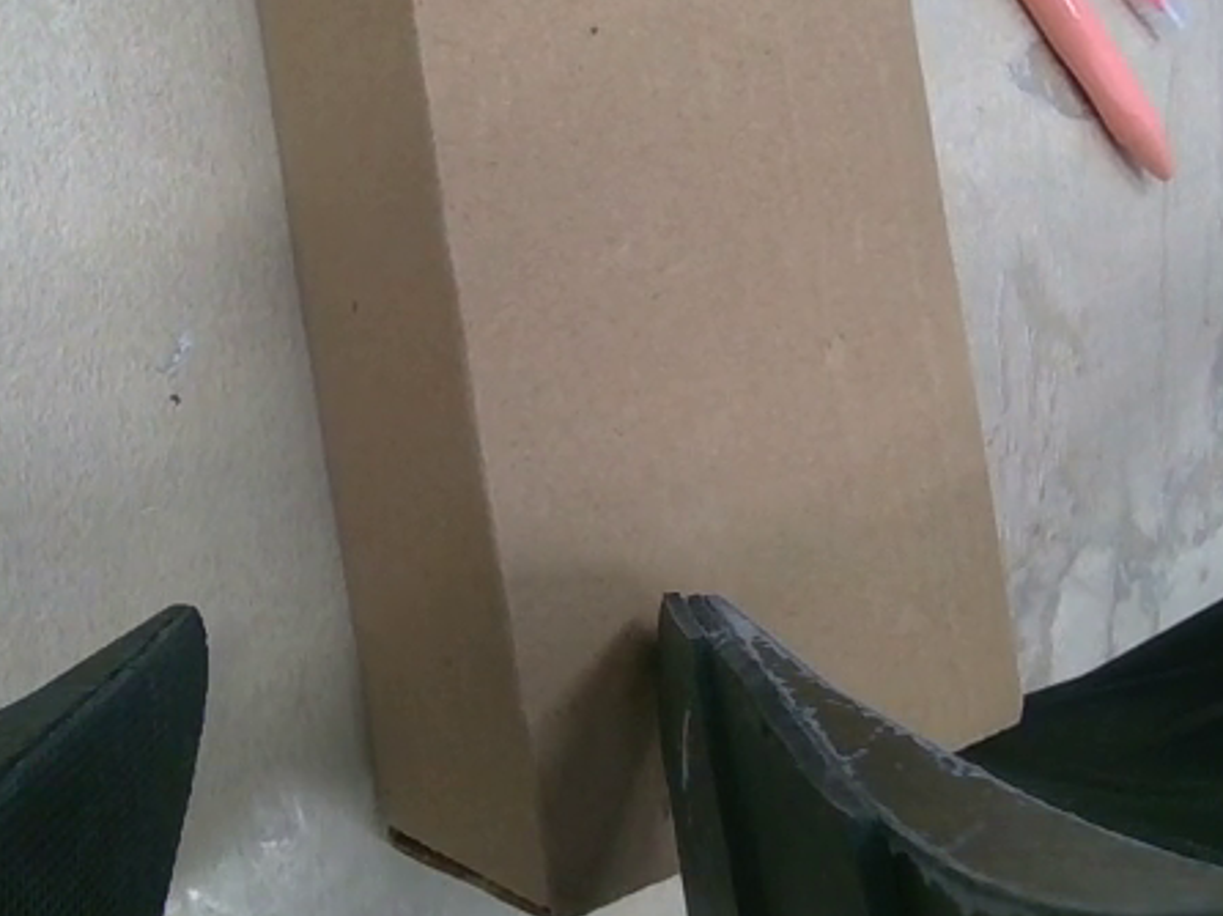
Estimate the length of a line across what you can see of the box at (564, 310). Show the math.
Physical size ≈ 9.9 cm
Endpoints: (309, 350), (946, 251)
Apparent size = √((946 - 309)² + (350 - 251)²) = 645 px
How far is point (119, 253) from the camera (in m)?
0.169
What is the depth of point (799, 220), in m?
0.168
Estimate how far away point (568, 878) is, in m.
0.142
